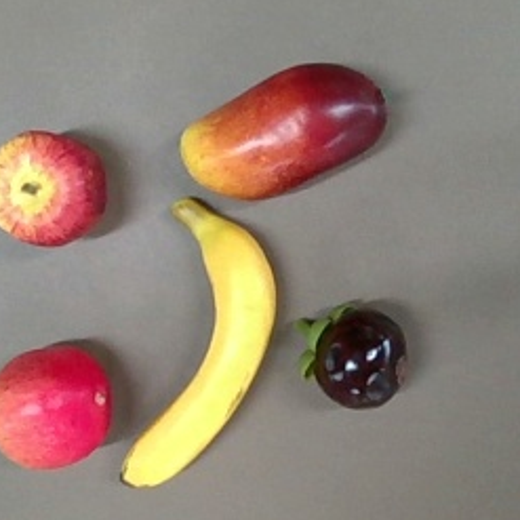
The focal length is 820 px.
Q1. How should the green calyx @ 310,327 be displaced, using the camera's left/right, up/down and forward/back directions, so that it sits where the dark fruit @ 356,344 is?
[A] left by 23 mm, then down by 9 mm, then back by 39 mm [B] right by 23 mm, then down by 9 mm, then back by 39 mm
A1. [B]

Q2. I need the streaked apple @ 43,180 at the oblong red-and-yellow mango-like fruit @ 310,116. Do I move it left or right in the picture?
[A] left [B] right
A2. [B]

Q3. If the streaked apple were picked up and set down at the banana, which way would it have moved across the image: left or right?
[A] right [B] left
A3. [A]

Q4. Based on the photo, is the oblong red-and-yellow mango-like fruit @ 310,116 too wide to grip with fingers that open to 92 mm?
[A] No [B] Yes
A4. [A]

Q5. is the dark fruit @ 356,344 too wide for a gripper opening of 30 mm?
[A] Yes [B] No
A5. [A]

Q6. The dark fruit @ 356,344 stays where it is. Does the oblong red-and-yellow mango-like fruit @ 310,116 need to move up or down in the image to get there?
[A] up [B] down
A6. [B]

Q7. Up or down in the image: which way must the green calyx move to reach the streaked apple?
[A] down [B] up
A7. [B]

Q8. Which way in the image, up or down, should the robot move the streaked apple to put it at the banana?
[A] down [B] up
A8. [A]

